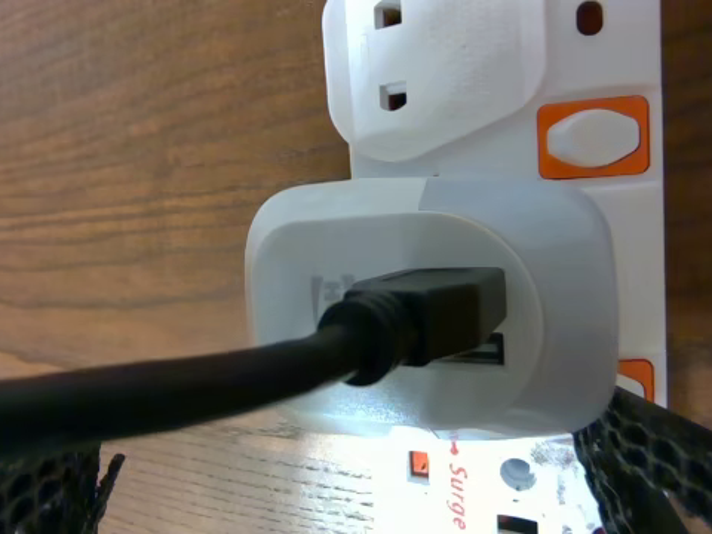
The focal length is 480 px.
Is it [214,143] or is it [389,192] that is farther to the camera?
[214,143]

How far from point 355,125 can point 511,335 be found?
61 mm

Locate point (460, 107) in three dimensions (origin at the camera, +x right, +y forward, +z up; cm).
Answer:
(2.2, 10.3, 3.4)

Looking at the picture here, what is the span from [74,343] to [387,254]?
0.18m

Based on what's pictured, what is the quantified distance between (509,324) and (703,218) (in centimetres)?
7.1

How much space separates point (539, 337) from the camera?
0.07 m

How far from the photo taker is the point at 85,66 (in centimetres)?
17.9

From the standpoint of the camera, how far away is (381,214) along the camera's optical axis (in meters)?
0.08

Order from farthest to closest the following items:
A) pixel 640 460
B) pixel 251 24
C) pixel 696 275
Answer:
pixel 251 24
pixel 696 275
pixel 640 460

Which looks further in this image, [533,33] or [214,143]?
[214,143]

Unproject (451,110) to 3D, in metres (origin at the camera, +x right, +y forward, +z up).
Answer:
(0.020, 0.103, 0.033)

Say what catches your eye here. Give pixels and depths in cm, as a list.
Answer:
- orange switch (597, 137): 10.0 cm
- white adapter (534, 393): 7.7 cm

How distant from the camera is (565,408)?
0.256ft

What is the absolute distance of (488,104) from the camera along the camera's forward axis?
101mm

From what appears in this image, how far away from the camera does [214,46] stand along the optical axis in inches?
6.17

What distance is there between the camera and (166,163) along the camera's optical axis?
170 millimetres

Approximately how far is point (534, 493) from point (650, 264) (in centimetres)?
5.5

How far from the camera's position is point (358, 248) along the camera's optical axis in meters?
0.08
